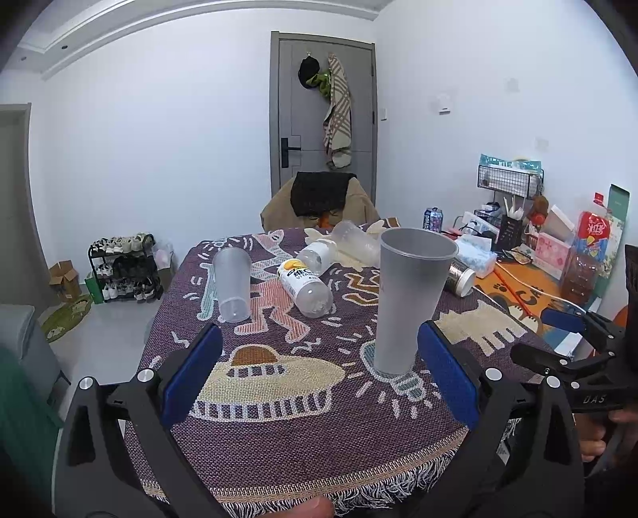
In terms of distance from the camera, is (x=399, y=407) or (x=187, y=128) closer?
(x=399, y=407)

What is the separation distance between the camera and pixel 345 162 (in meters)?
1.790

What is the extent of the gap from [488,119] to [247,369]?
4.304 ft

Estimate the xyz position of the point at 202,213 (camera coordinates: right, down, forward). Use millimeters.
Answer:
(-918, -328, 1753)

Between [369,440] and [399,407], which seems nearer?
[369,440]

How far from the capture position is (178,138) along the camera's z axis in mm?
1471

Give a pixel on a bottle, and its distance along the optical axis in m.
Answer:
(305, 287), 0.407 m

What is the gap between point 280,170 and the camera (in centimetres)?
180.7

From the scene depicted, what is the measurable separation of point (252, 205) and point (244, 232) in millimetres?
228

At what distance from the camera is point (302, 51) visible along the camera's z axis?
4.724 ft

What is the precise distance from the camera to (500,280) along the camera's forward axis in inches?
20.60

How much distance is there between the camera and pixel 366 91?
1.708 meters

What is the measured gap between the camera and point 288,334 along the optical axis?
374mm

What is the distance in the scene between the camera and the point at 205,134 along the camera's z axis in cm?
152.7

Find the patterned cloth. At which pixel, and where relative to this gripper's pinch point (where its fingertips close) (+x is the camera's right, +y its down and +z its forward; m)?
[279, 430], offset (-0.044, 0.162, 0.090)

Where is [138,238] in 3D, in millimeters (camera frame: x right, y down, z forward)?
(-1396, -132, 1518)

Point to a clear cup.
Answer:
[357,239]

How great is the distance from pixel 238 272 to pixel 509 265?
760 mm

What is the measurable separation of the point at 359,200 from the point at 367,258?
0.578 metres

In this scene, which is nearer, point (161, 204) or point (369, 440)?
point (369, 440)

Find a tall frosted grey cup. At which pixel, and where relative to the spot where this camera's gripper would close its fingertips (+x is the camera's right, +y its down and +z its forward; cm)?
(407,299), offset (8.9, 1.0, 10.5)
